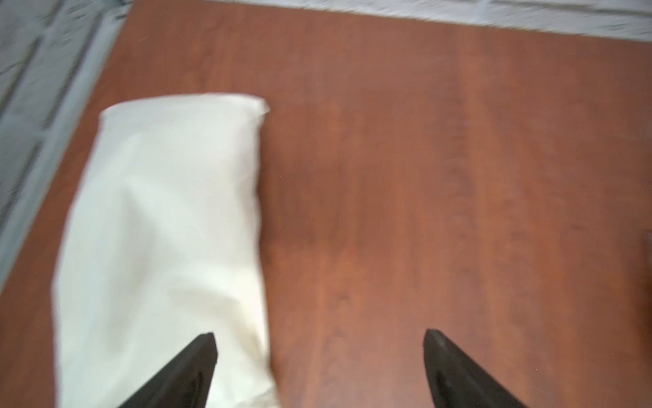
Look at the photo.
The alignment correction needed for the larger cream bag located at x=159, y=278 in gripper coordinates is 141 millimeters left and 52 millimeters down.
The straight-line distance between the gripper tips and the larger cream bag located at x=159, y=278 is 176 millimeters.
